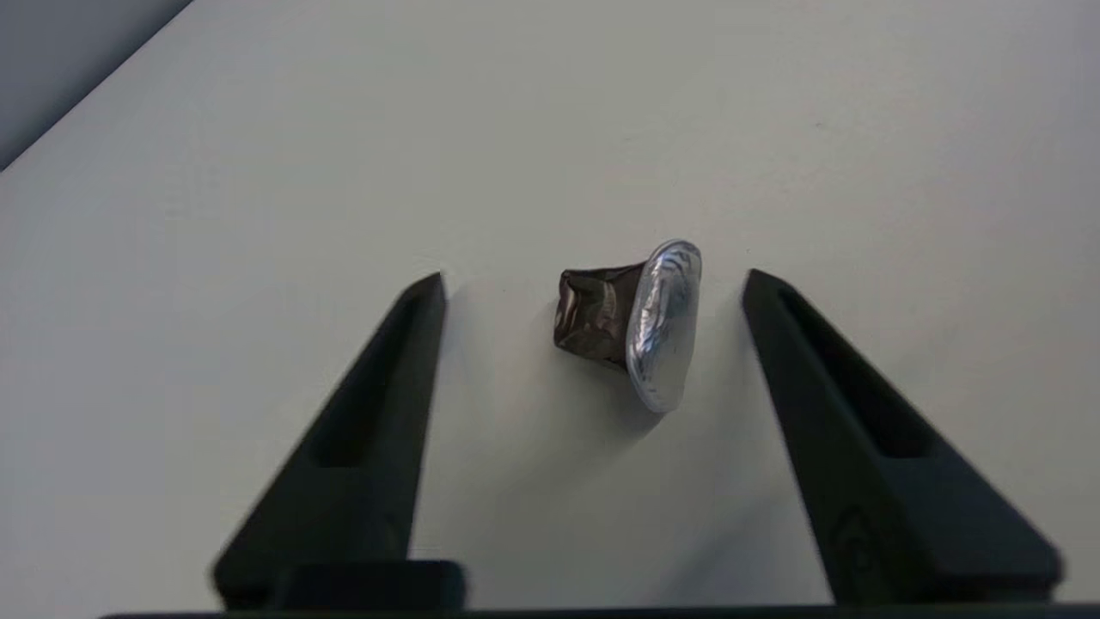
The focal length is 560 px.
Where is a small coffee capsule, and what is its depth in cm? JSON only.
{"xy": [628, 306], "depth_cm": 11.1}
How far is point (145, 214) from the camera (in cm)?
15.6
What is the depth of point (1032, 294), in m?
0.130
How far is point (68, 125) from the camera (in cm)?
16.4
